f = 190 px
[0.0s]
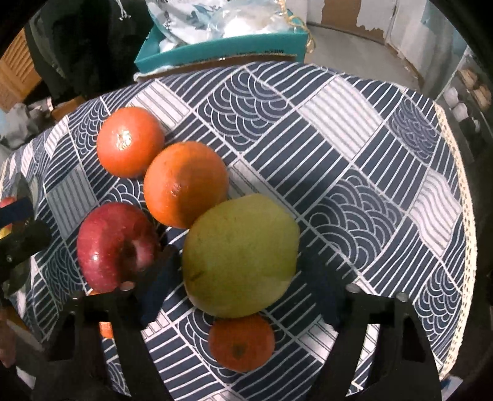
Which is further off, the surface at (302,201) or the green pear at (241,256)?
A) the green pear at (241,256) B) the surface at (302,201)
B) the surface at (302,201)
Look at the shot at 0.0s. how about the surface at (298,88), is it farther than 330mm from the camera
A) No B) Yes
A) No
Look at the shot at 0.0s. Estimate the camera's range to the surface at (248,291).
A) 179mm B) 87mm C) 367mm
B) 87mm
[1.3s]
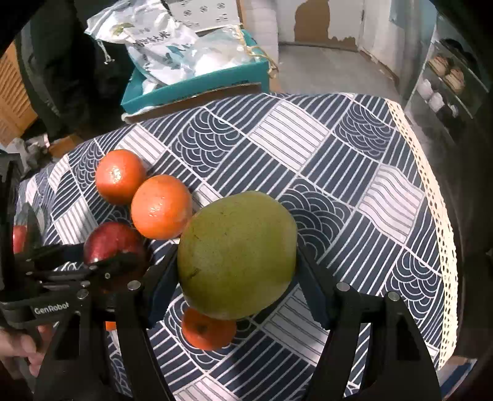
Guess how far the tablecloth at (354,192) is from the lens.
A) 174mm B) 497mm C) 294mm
A) 174mm
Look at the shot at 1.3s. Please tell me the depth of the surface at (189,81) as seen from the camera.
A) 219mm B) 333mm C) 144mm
B) 333mm
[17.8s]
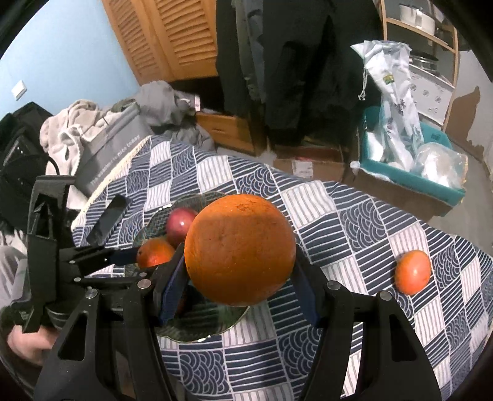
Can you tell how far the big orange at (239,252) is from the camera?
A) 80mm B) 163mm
A) 80mm
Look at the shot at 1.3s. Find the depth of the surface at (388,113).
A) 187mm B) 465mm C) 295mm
A) 187mm
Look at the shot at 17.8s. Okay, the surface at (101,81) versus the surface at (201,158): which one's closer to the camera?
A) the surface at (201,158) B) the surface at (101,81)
A) the surface at (201,158)
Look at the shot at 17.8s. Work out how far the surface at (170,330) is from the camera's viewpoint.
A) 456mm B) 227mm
B) 227mm
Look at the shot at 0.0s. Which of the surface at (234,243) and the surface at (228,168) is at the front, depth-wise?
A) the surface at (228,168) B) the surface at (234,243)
B) the surface at (234,243)
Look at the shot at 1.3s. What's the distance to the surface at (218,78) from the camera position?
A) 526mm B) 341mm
B) 341mm
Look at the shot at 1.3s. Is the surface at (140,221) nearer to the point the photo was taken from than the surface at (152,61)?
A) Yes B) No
A) Yes
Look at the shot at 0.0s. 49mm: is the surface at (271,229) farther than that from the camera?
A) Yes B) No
A) Yes
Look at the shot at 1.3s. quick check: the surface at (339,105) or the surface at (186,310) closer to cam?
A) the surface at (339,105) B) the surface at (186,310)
B) the surface at (186,310)
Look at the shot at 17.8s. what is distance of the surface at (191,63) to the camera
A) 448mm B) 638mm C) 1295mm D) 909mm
B) 638mm
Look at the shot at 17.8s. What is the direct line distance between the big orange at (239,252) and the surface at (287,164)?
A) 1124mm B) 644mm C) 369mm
B) 644mm
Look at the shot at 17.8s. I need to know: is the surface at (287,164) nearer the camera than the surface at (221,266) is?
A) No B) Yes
A) No
